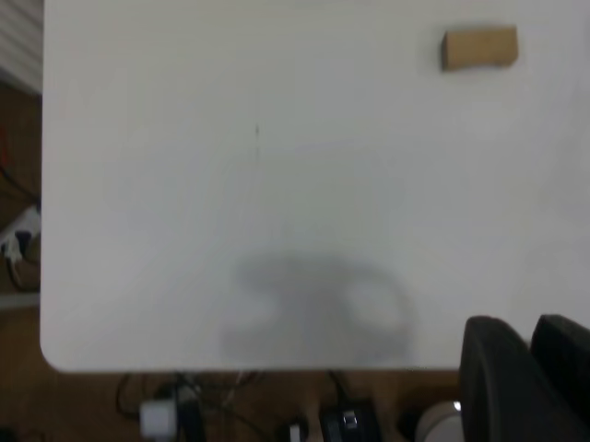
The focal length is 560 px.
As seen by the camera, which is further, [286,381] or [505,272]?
[286,381]

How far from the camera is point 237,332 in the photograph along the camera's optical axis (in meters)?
0.53

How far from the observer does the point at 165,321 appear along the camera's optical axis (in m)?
0.54

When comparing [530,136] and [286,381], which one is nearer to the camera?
[530,136]

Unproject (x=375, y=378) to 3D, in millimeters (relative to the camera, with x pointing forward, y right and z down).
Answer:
(1357, 178, 360)

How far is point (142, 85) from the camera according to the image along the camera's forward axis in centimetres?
56.4

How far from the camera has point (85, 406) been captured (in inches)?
55.46

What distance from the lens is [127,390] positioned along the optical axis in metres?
1.40

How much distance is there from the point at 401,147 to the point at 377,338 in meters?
0.18

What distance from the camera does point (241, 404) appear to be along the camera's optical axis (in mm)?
1386

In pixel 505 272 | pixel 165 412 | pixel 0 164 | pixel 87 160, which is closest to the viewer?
pixel 505 272

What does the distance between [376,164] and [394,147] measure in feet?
0.07

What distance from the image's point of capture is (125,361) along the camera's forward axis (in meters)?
0.54

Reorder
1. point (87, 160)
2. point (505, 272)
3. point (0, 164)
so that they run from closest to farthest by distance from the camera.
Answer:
point (505, 272) < point (87, 160) < point (0, 164)

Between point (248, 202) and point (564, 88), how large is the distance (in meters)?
0.31

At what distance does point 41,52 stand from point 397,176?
0.60m

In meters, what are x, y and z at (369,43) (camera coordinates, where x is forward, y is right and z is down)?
(0.541, 0.065, -0.176)

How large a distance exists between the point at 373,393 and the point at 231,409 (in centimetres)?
34.8

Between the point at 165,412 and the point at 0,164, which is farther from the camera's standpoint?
the point at 0,164

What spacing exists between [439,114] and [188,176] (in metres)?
0.25

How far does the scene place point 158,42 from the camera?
0.57m

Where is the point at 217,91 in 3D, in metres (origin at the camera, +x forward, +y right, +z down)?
(0.555, -0.082, -0.134)

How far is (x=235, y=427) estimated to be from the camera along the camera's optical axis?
4.543 feet
